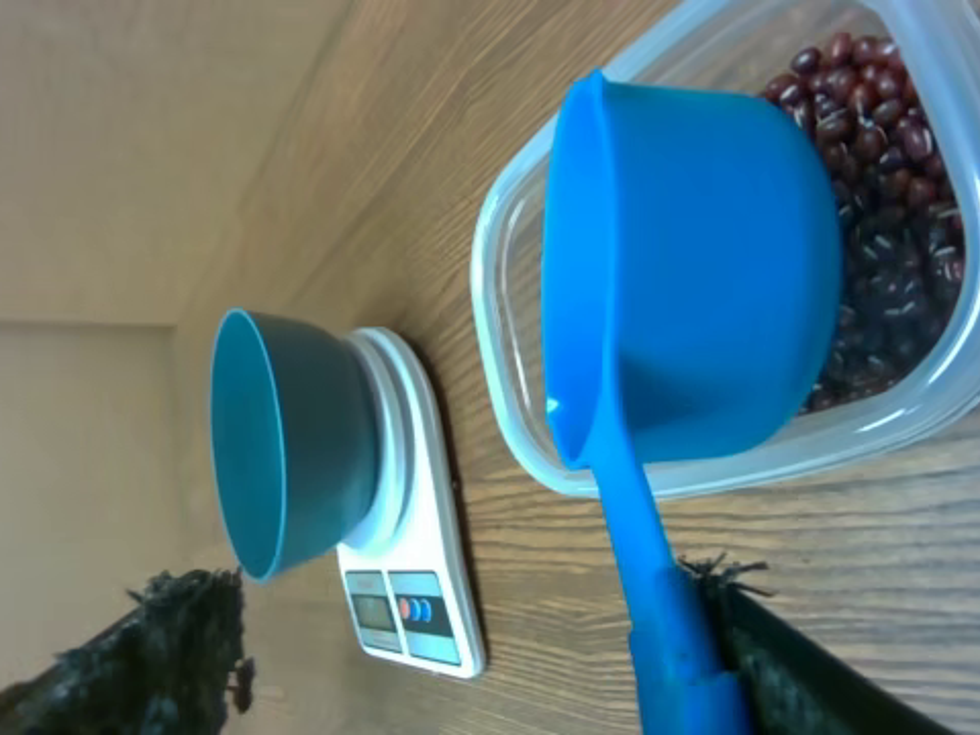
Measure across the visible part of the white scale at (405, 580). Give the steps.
Physical size: about 21.8 cm
Edges: (359, 329), (423, 668)
Apparent size = sqrt((423 - 359)^2 + (668 - 329)^2) = 345 px
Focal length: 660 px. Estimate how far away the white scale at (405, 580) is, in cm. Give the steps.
Depth = focal length * physical size / apparent size = 660 * 21.8 / 345 = 41.7 cm
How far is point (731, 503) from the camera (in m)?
0.243
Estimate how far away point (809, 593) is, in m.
0.219
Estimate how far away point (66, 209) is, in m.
0.723
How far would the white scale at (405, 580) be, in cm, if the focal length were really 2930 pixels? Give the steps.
Depth = focal length * physical size / apparent size = 2930 * 21.8 / 345 = 185.1 cm
